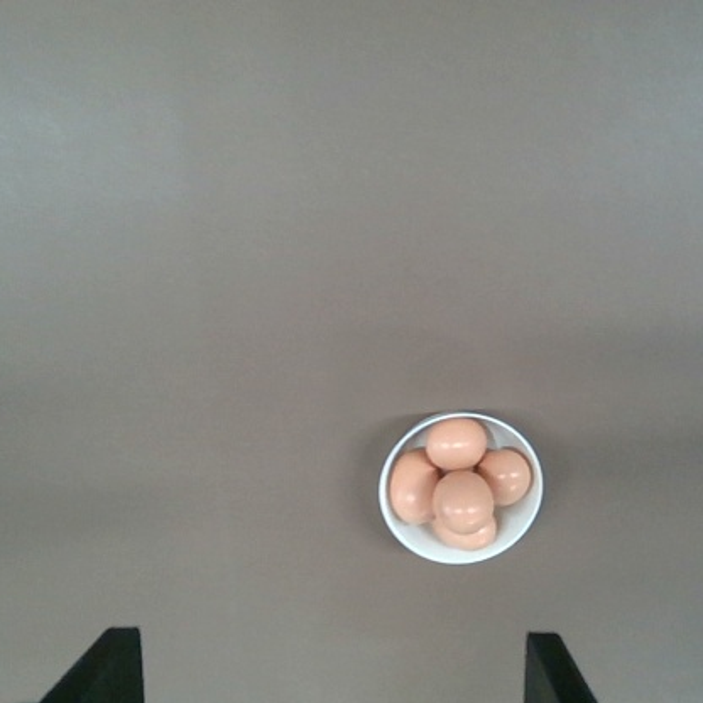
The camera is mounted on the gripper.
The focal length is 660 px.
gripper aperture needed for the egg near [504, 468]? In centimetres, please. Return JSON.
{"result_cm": 3.3}
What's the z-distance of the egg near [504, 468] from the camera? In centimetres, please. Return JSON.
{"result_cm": 47.0}
